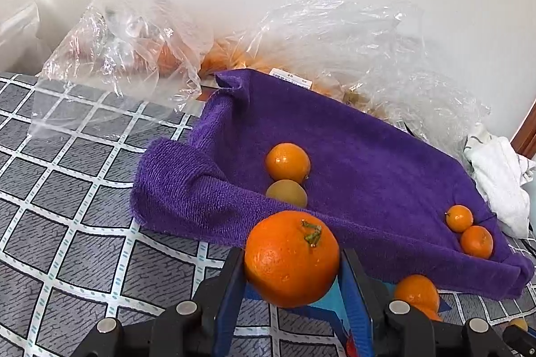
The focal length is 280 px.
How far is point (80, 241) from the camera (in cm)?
11.9
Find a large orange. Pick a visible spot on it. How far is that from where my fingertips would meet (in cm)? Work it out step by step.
Where the fingertips would meet: pixel (291, 256), depth ≈ 13.1 cm
Large orange: pixel (291, 258), depth ≈ 9.6 cm
Forward = object depth − fingertip depth = 9.6 − 13.1 = -3.5 cm
Right of the fingertips ≈ 0.0 cm
Down from the fingertips ≈ -0.9 cm
Straight-line distance = √(forward² + right² + down²) = √((-3.5)² + 0.0² + (-0.9)²) = 3.6 cm
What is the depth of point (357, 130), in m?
0.33
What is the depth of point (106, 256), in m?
0.12
